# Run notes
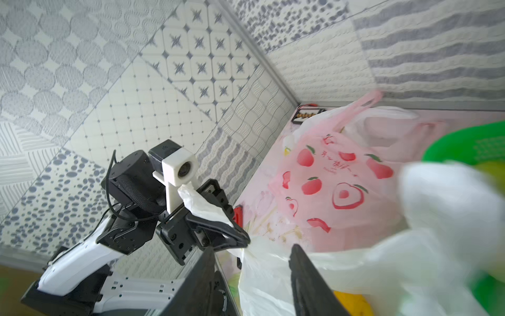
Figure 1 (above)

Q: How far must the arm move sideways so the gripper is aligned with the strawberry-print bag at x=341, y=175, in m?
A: 0.210 metres to the right
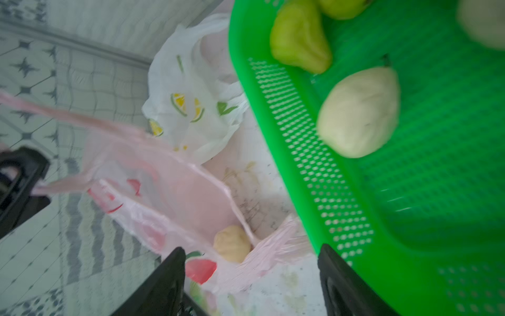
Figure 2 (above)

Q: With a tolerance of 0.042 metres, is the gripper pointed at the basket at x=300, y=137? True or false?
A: false
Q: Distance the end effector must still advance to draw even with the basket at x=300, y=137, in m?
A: 0.132 metres
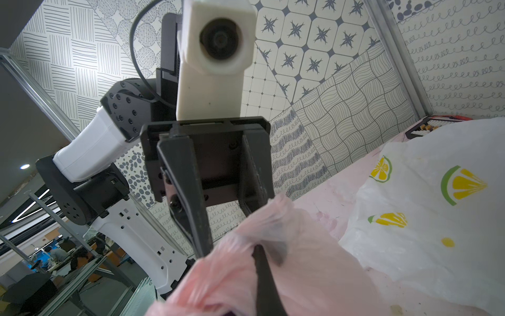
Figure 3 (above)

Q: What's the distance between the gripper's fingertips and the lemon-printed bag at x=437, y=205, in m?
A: 0.391 metres
